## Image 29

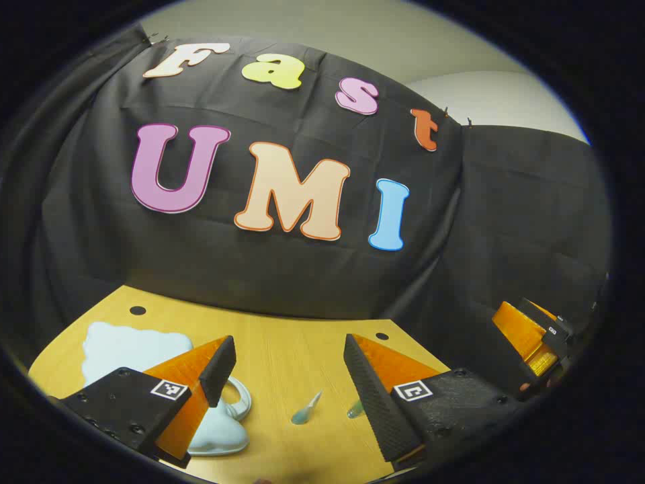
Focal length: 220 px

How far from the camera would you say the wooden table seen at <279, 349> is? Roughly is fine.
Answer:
approximately 492 mm
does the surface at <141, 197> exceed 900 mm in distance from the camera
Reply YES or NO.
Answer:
NO
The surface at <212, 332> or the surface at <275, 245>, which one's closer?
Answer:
the surface at <212, 332>
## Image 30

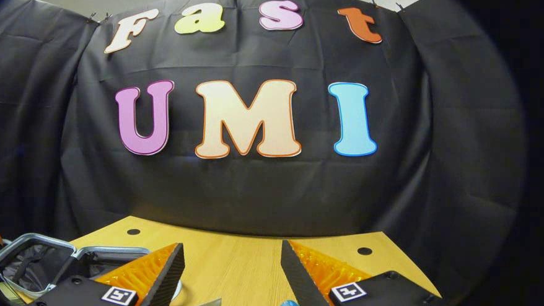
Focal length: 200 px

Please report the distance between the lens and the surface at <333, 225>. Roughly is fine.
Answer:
approximately 680 mm
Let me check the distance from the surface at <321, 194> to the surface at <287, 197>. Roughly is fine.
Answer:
approximately 120 mm
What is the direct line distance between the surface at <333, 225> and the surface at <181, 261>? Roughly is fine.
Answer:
approximately 676 mm
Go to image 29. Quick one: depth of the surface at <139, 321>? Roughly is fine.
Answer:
approximately 372 mm
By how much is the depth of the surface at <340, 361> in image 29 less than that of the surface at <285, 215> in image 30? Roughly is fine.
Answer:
171 mm
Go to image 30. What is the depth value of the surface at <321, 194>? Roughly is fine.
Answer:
approximately 659 mm
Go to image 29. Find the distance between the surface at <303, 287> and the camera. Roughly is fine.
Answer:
approximately 669 mm
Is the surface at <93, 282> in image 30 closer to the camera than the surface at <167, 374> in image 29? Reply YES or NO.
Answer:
YES
